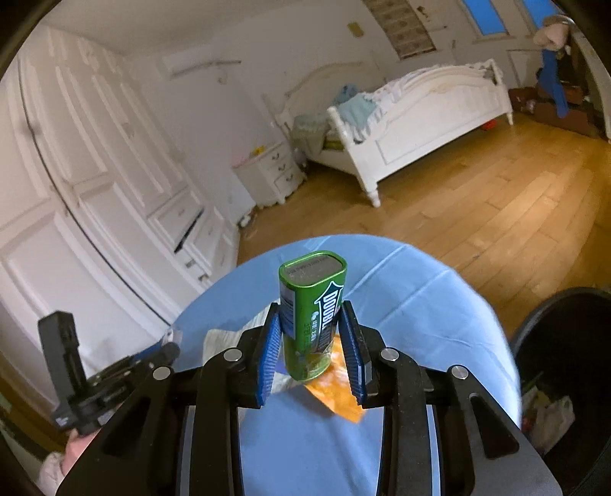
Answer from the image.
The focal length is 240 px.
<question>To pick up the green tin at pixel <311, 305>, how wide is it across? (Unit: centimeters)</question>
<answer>Just about 2.7 cm.</answer>
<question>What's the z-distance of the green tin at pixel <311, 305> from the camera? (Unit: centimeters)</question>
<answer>Somewhere near 10.1 cm.</answer>
